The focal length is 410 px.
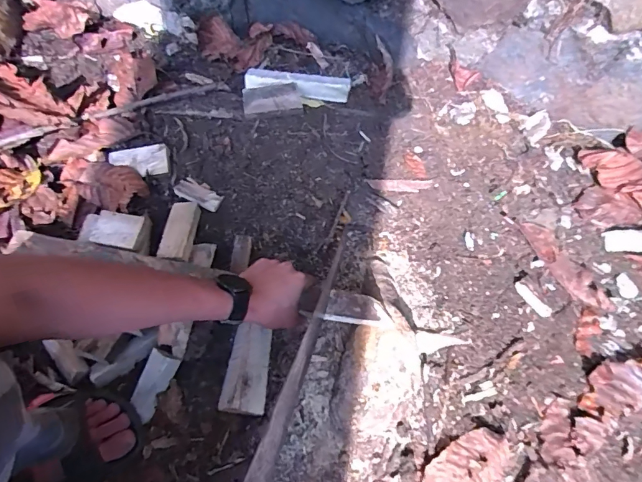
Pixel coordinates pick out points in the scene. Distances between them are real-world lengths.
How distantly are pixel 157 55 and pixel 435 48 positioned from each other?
0.522 m

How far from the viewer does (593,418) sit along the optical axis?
1.901 feet

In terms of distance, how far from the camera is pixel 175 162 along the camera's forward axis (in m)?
0.723

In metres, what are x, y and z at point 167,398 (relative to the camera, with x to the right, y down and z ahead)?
(-0.211, 0.215, 0.566)

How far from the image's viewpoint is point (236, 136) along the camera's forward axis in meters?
0.747

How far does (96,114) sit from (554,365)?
0.861 metres

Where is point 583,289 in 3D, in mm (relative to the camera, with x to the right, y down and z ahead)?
(414, 76, 653)

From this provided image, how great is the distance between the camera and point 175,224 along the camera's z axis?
2.154 feet

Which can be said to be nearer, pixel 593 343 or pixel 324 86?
pixel 593 343

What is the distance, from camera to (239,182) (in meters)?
0.715

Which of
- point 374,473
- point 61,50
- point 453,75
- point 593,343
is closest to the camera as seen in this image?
point 374,473

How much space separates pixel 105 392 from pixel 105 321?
0.234m

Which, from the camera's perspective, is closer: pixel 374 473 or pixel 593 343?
pixel 374 473

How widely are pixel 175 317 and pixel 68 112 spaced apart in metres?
0.492

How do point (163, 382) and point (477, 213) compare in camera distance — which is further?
point (477, 213)

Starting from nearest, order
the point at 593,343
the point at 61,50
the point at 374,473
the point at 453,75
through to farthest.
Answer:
1. the point at 374,473
2. the point at 593,343
3. the point at 453,75
4. the point at 61,50

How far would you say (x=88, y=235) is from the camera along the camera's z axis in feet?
2.075

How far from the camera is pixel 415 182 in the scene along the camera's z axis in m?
0.715

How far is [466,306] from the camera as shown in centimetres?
62.9

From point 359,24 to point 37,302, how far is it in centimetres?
68.0

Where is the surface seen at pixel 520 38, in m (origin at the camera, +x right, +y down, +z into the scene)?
(0.325, -0.331, 0.675)

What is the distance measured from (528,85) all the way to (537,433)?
22.22 inches

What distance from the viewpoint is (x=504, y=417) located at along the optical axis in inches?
22.82
